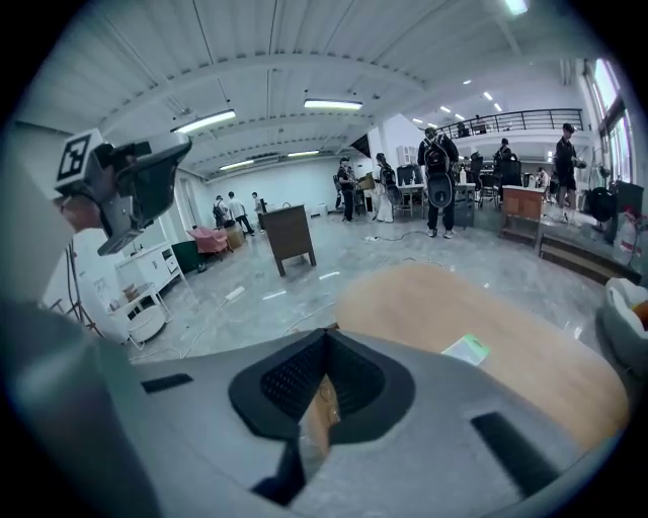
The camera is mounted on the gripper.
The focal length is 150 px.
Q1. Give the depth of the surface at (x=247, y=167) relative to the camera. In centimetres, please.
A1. 492.5 cm

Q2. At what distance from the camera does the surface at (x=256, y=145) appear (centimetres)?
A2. 396.1 cm

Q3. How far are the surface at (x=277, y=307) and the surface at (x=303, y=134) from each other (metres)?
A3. 4.998 m

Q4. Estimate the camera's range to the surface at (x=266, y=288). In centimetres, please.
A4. 154.3 cm

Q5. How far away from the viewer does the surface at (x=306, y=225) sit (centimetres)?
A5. 170.1 cm

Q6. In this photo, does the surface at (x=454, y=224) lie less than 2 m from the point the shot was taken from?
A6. Nope

